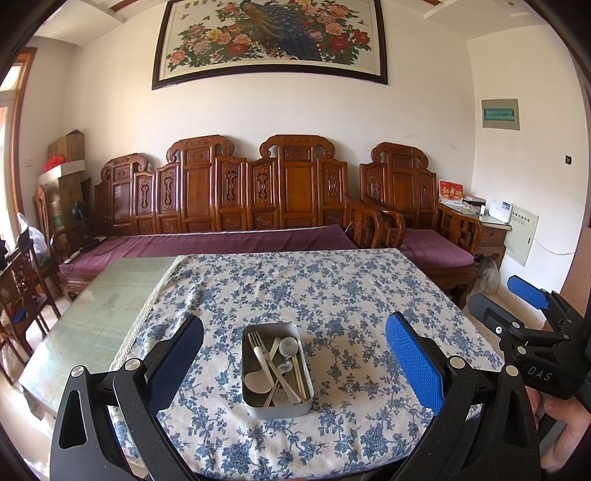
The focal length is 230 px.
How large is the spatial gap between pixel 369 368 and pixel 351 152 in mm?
1499

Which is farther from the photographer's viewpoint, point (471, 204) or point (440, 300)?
point (471, 204)

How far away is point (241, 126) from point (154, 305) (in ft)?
4.332

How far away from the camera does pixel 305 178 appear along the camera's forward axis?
1.509 metres

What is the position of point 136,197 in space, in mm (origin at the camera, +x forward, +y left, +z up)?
(1420, 1234, 427)

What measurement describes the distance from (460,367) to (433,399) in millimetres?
17

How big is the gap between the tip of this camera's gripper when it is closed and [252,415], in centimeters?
32.6

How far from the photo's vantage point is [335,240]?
1344 mm

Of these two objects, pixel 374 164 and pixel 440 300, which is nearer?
pixel 440 300

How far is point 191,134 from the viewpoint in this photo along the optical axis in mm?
1373

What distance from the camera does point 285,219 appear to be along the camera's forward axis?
1.553 m

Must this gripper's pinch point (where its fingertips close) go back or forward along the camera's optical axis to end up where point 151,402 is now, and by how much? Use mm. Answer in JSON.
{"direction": "back", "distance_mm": 73}

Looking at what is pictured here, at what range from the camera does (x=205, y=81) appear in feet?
3.979

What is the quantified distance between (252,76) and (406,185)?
1.420 meters

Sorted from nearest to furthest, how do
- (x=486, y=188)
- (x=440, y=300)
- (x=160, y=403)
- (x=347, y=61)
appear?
(x=160, y=403)
(x=440, y=300)
(x=347, y=61)
(x=486, y=188)

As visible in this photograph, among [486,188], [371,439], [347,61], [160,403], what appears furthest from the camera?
[486,188]

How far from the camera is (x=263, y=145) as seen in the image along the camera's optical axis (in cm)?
143.3

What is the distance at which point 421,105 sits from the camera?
1.377 m

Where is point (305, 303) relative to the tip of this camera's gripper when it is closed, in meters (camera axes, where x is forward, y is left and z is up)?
(0.512, -0.029, -0.115)

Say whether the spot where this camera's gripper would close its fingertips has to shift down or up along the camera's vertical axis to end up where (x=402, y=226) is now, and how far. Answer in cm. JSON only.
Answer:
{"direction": "up", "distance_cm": 16.0}

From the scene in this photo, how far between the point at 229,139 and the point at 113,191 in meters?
1.077

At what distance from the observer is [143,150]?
1355 millimetres

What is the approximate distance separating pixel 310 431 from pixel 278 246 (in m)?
1.031

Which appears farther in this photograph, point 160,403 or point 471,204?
point 471,204

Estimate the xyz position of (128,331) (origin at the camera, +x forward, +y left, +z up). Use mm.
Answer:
(478, 463, -221)

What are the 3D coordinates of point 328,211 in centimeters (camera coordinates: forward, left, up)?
(156.8, -23.6, 28.4)

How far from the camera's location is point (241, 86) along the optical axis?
1.268 metres
